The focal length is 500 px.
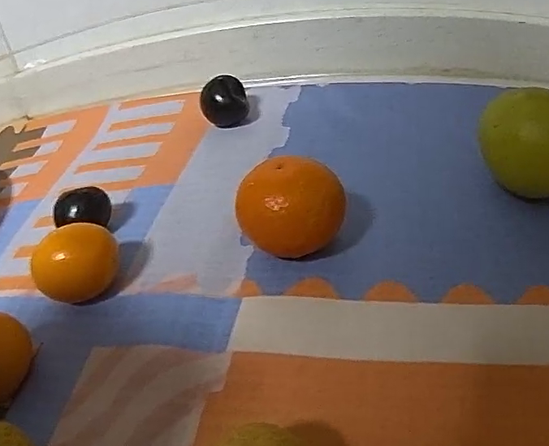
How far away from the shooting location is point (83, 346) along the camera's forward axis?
6.74 inches

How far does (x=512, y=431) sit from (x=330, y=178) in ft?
0.340

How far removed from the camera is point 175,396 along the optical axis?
14.8 centimetres

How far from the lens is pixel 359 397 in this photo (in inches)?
5.41

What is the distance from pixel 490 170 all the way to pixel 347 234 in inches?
2.78

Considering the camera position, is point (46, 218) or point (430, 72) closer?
point (46, 218)

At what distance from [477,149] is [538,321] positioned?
0.111m

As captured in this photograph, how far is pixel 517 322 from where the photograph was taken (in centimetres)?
14.9

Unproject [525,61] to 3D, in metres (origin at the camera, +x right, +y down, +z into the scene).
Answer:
(0.164, -0.116, 0.294)

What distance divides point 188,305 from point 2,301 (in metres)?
0.095

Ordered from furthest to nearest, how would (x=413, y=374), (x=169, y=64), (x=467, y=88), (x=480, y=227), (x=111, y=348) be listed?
(x=169, y=64) → (x=467, y=88) → (x=480, y=227) → (x=111, y=348) → (x=413, y=374)

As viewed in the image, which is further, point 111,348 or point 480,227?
point 480,227

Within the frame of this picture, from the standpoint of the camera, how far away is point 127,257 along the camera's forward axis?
20.9cm

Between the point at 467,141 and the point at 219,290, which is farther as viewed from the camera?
the point at 467,141

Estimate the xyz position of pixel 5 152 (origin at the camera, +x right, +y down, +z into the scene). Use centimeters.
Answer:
(-20.2, -6.3, 34.3)

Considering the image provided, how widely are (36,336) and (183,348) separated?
0.217ft

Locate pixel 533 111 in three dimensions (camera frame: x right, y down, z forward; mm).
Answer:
(100, -49, 177)

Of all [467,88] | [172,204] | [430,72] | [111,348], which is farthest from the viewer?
[430,72]

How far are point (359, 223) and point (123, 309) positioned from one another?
0.099 meters

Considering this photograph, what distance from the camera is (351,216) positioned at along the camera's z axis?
20.5 cm

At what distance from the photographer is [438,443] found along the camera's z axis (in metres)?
0.121

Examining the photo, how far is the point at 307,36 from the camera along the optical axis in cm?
32.0

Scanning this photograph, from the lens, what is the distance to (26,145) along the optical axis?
0.343 m
